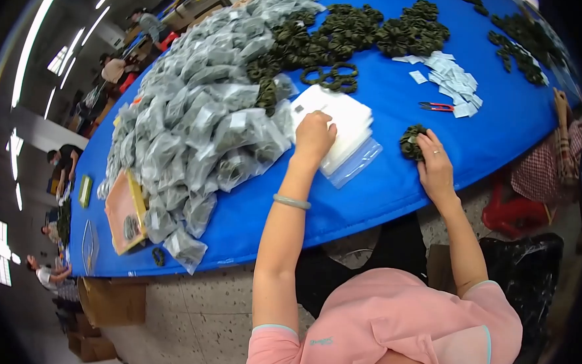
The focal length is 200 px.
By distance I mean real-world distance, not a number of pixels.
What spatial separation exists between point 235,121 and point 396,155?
14.01 inches

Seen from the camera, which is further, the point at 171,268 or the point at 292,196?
the point at 171,268

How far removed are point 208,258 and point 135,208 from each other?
0.994 ft

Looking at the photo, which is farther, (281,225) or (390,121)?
(390,121)

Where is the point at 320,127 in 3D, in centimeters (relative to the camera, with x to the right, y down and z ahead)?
(5.5, -10.0, 36.2)

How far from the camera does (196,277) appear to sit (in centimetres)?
134.2

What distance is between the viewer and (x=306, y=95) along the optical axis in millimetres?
510

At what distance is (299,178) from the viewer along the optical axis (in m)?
0.356

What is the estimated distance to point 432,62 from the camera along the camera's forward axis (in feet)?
1.322

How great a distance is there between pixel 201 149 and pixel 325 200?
295 millimetres

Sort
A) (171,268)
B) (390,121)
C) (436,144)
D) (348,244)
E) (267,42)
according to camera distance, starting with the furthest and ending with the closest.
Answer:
(348,244), (171,268), (267,42), (390,121), (436,144)

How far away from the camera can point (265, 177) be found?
47.0cm

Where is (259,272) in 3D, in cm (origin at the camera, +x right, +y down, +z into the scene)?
(-5.2, 14.7, 30.5)

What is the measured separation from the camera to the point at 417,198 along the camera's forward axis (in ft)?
1.196

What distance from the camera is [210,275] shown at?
1.345 m

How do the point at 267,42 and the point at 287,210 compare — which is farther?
the point at 267,42

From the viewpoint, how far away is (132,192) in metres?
0.512

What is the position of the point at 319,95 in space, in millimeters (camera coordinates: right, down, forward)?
(75, -230, 501)

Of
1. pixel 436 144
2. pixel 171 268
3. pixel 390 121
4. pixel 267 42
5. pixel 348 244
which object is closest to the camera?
pixel 436 144

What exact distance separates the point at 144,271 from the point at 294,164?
707 millimetres

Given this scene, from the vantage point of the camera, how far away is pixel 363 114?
438 mm

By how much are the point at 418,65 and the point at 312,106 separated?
1.188 feet

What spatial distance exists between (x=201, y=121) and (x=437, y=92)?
23.61 inches
